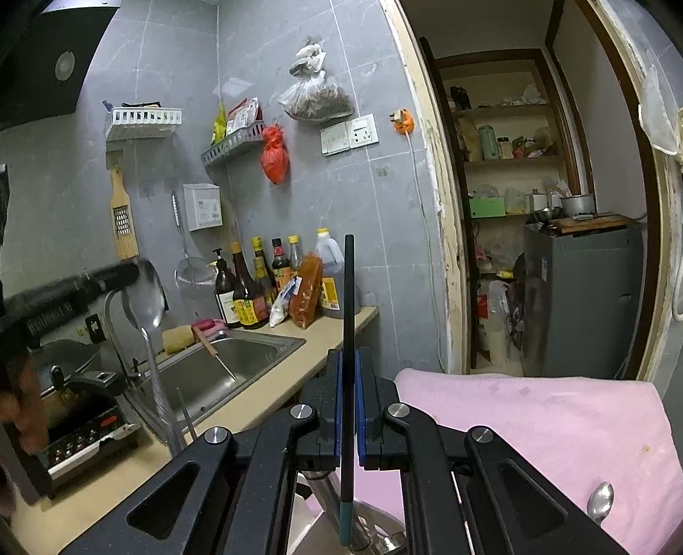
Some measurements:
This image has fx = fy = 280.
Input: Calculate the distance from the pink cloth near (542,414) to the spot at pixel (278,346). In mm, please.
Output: 574 millimetres
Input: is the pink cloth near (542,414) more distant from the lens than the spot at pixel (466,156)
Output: no
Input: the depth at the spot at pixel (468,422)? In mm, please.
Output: 294 millimetres
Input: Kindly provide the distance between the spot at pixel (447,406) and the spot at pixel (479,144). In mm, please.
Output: 1805 millimetres
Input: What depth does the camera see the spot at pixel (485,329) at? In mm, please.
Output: 1429 millimetres
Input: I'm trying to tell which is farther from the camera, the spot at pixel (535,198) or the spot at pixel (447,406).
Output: the spot at pixel (535,198)
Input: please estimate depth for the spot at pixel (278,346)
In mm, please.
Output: 645 millimetres
